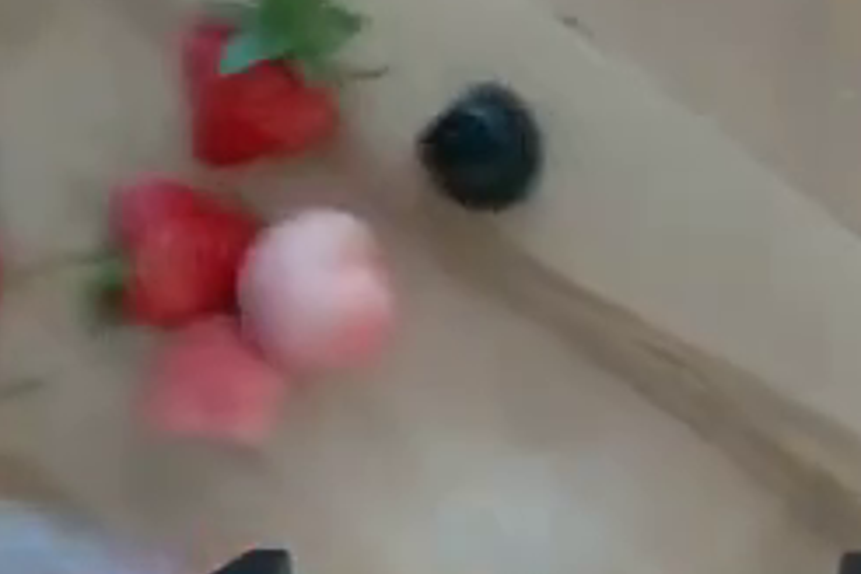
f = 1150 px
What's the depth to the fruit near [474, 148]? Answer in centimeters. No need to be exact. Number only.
24
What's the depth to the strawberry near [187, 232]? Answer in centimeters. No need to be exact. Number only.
23
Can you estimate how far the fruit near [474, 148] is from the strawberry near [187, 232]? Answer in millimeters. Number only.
61
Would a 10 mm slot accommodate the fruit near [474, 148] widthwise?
No.
